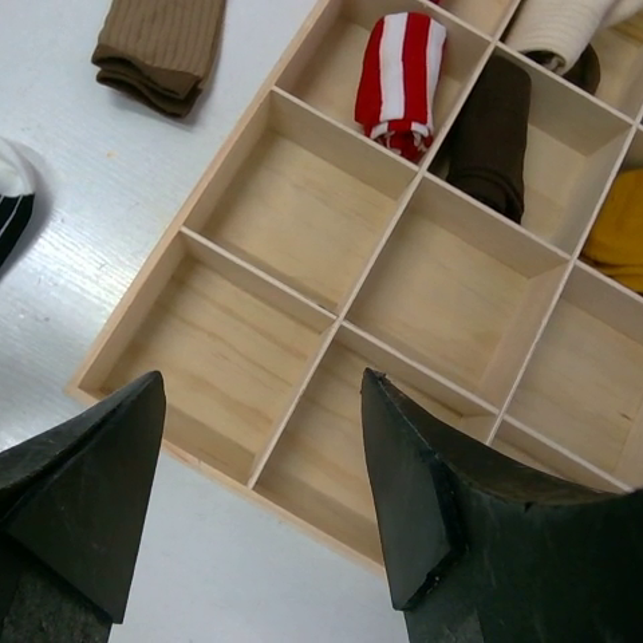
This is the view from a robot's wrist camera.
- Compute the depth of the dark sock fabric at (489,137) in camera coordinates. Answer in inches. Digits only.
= 13.1
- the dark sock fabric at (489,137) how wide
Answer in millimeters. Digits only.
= 47
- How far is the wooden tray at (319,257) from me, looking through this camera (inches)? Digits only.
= 14.1
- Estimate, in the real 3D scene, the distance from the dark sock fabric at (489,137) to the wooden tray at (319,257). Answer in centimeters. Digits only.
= 13.2
